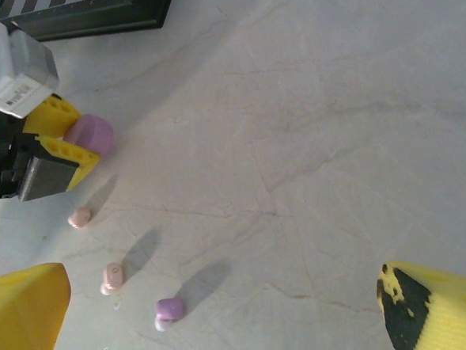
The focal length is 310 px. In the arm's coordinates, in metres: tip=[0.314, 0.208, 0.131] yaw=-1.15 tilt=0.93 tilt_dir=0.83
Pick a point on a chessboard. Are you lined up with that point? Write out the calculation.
Chessboard: at (52, 5)
Going straight down, the gripper lands at: (313, 278)
Gap right in the image ≈ -0.281 m
Gap up in the image ≈ 0.331 m
Image right, in the arm's axes = (cos(yaw), sin(yaw)) = (cos(-1.15), sin(-1.15)) = (0.408, -0.913)
Image up, in the arm's axes = (-sin(yaw), cos(yaw)) = (0.913, 0.408)
Move = gap right × image right + gap up × image up = -0.281 × (0.408, -0.913) + 0.331 × (0.913, 0.408) = (0.188, 0.392) m
Goal = tip + move = (0.314, 0.208) + (0.188, 0.392) = (0.502, 0.600) m
Distance to move = √(0.188² + 0.392²) = 0.435 m
Lined up (within 0.02 m)? 0.435 ≥ 0.02, so no
